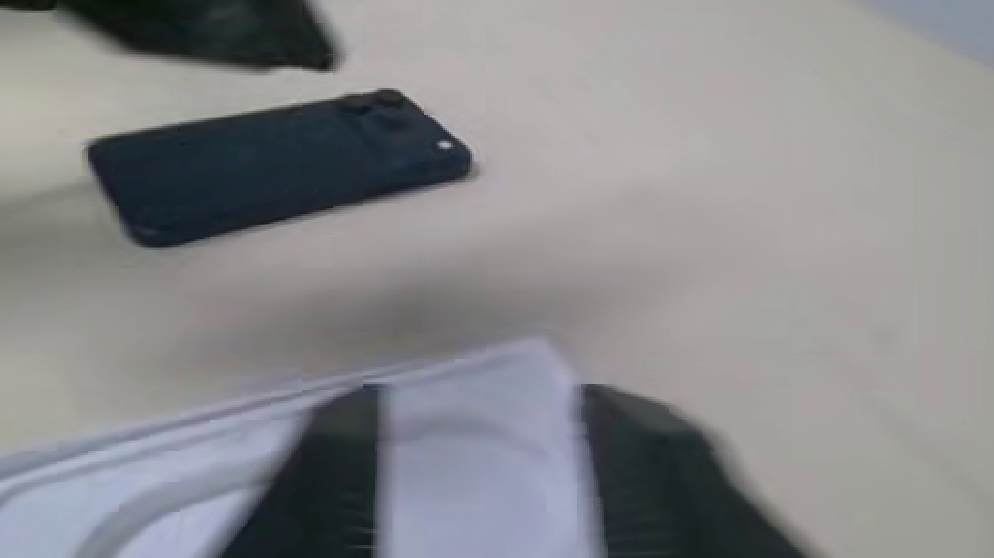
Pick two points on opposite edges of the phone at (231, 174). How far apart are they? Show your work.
True span ≈ 15.2 cm
Edges: (109, 196), (453, 136)
Span in the image = √((453 - 109)² + (196 - 136)²) = 349 px
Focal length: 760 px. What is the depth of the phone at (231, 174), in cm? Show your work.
Distance = focal length · true span / span in the image = 760 · 15.2 / 349 = 33.1 cm
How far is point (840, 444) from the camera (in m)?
0.235
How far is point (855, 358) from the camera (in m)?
0.265
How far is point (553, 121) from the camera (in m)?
0.376
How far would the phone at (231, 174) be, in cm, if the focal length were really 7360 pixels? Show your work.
Distance = focal length · true span / span in the image = 7360 · 15.2 / 349 = 320.6 cm
